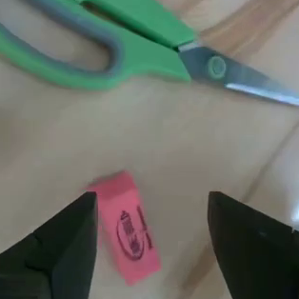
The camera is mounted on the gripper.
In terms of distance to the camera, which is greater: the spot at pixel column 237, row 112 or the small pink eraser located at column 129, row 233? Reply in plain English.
I'd go with the spot at pixel column 237, row 112.
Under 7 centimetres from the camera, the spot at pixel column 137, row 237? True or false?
false
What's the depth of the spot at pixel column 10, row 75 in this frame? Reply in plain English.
11.8 centimetres, roughly.
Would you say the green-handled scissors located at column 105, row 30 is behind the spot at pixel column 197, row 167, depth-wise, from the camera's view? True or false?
false
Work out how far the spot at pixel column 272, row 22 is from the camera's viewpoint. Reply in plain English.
Its depth is about 18.6 centimetres.
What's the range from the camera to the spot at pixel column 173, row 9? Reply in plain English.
Close to 15.2 centimetres.
